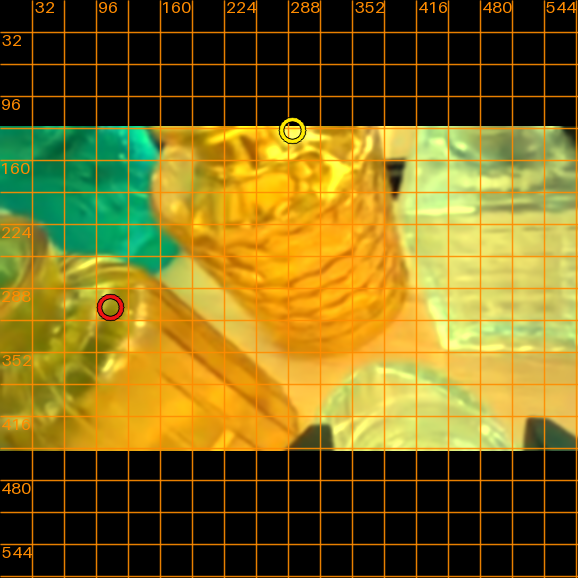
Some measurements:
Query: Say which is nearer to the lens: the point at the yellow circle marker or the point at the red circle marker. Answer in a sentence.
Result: Between the point at the red circle marker and the point at the yellow circle marker, the nearer to the camera turns out to be the point at the red circle marker.
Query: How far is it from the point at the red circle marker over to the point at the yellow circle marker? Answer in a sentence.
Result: Measured in 3D, the distance from the point at the red circle marker to the point at the yellow circle marker is 6.9 cm.
